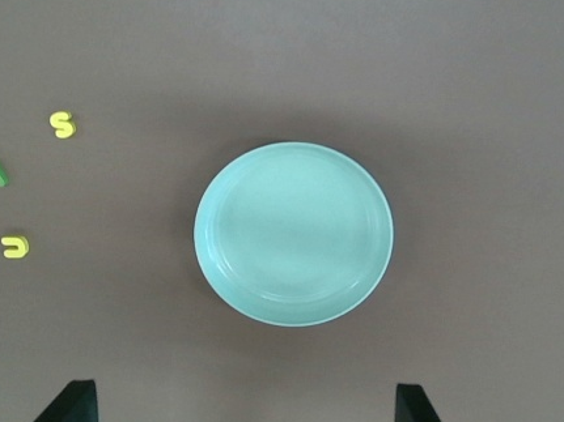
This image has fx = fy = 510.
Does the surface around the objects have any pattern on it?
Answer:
No, it's plain
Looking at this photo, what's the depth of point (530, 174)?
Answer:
approx. 50.5 centimeters
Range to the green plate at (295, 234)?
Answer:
approx. 52.7 centimeters
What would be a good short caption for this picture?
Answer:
Turquoise plate and small colourful letters
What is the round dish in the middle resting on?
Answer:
The plate is resting on a plain grey-brown surface.
